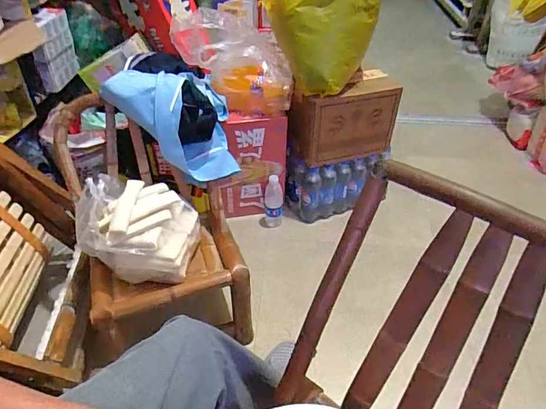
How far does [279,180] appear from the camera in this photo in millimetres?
1419

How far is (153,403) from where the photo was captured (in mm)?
482

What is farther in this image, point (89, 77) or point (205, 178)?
point (89, 77)

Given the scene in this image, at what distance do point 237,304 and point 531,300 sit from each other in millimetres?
683

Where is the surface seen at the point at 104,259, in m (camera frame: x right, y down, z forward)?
(-0.387, 0.126, 0.917)

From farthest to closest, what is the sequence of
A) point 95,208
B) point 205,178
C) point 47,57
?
point 47,57 → point 205,178 → point 95,208

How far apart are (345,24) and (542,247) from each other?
817 millimetres

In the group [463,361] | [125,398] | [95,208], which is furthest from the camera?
[95,208]

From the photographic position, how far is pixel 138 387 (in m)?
0.483

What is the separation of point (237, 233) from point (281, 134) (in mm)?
396

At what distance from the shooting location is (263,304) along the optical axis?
3.962ft

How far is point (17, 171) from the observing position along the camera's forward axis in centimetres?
104.0

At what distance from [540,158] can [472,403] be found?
4.946 ft

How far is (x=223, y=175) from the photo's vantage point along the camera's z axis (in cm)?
102.9

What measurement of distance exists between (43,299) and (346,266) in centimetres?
101.7

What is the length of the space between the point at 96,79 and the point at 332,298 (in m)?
1.132

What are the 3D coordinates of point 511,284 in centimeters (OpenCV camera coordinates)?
(30.6, 10.3, 51.2)

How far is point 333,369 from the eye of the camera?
3.717 ft

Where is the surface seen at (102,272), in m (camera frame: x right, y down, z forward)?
(-0.396, 0.159, 0.925)

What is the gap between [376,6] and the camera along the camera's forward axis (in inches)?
42.56

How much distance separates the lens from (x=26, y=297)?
1110 mm

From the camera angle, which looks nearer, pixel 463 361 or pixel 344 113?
pixel 463 361

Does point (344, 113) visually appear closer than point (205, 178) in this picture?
No
